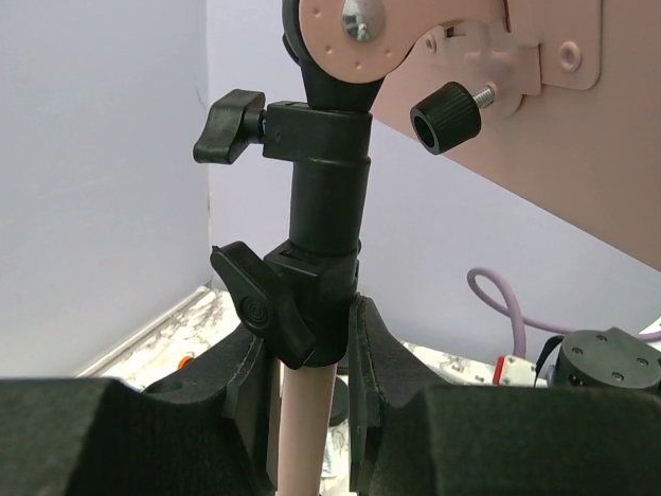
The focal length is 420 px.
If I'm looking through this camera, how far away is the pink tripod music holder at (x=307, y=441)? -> approx. 14.6 cm
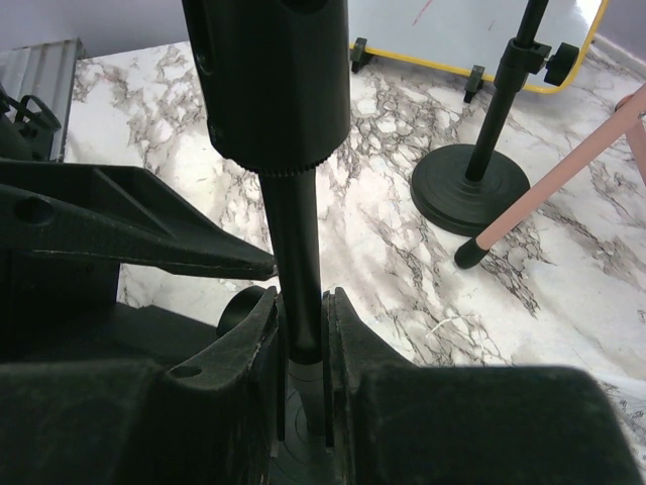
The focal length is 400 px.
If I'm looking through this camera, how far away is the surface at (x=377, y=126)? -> approx. 45.1 cm
